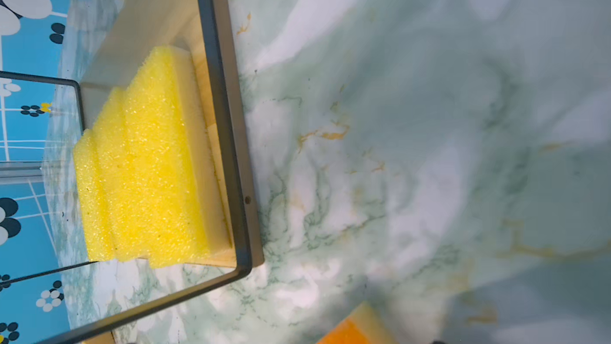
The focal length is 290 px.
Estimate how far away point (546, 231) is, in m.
0.081
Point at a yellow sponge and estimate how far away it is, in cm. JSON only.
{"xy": [165, 217], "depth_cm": 17.3}
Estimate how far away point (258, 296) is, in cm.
17.0
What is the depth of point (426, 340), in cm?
10.6
